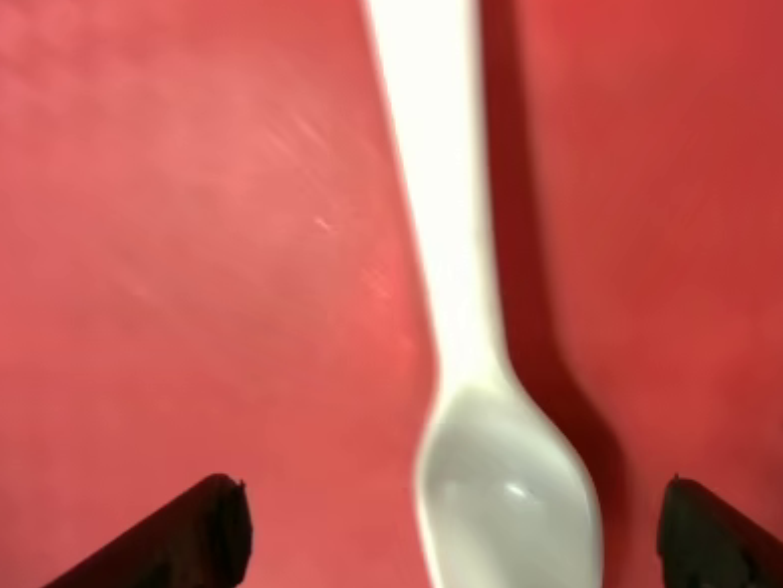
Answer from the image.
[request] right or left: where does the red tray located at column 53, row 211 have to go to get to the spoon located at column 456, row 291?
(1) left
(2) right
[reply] 2
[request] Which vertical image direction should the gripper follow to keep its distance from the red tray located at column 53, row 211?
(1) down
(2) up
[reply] 1
